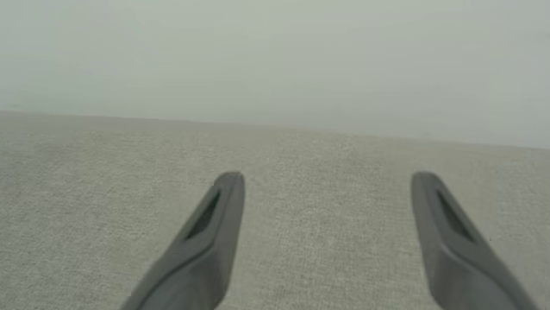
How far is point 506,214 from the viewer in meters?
0.306

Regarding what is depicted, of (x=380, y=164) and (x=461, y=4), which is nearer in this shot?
(x=380, y=164)

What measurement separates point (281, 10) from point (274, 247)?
39.7 centimetres

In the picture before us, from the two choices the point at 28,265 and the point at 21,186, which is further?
the point at 21,186

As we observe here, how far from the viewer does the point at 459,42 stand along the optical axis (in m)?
0.538

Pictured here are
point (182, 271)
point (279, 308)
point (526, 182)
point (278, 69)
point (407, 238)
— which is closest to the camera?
point (182, 271)

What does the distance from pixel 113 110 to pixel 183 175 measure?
437mm

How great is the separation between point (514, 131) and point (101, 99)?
0.668 metres

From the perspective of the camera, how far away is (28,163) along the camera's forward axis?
42.3 cm

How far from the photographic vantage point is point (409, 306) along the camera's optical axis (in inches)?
9.52

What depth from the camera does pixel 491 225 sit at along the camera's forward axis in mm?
296

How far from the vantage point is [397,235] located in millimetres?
294

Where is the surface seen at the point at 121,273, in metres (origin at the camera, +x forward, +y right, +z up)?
(0.285, -0.099, -0.077)

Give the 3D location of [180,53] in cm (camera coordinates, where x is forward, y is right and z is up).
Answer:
(66.5, -14.3, 15.6)

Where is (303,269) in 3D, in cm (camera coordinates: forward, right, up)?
(27.3, 1.8, -7.5)

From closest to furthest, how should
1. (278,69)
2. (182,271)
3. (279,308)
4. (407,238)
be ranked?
(182,271)
(279,308)
(407,238)
(278,69)

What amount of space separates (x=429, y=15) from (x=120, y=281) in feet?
1.552

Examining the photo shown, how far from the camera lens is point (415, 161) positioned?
38.5cm

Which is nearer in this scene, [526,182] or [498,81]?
[526,182]

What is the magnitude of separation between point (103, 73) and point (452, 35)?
550mm

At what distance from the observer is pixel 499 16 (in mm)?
508

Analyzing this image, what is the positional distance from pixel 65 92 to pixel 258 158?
518 millimetres

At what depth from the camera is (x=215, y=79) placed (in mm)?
671
